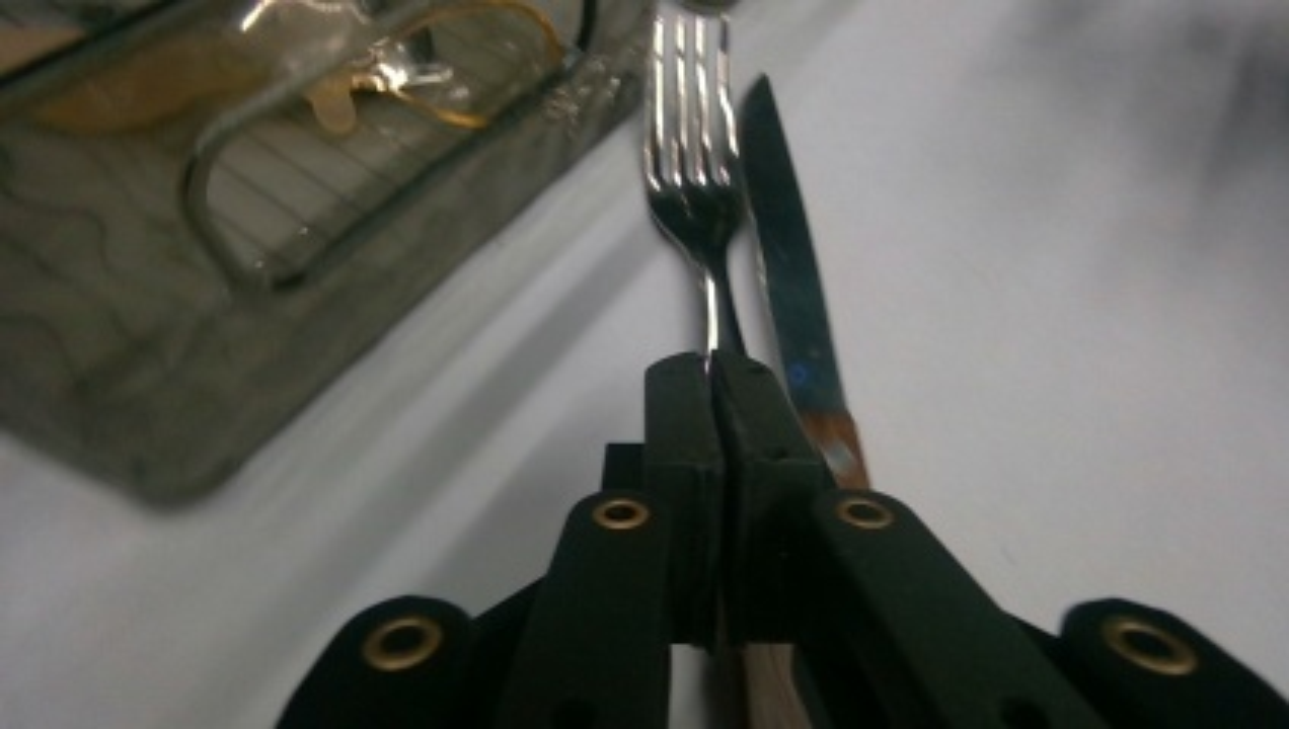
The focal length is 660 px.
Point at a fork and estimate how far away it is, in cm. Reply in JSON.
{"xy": [691, 141], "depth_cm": 17.1}
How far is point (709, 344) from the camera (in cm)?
14.4
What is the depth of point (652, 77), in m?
0.181
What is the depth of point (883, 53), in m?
0.203
